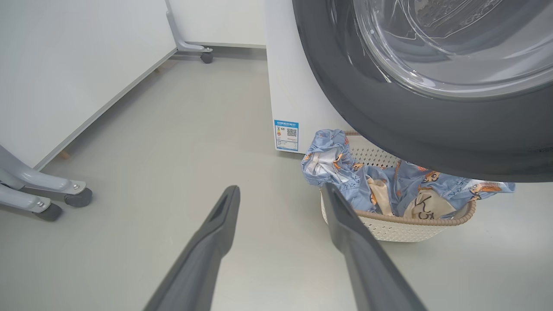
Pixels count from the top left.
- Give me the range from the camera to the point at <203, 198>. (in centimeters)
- Roughly 58.6 centimeters from the viewpoint.
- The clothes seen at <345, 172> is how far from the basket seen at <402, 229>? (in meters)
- Looks like 0.149 meters.
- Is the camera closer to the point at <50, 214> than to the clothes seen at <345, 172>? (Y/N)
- N
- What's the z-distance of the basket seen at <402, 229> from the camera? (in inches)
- Somewhere near 15.4 inches.
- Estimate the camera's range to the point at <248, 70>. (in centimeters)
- Estimated at 108.8 centimeters.
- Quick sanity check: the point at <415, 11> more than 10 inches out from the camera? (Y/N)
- Y
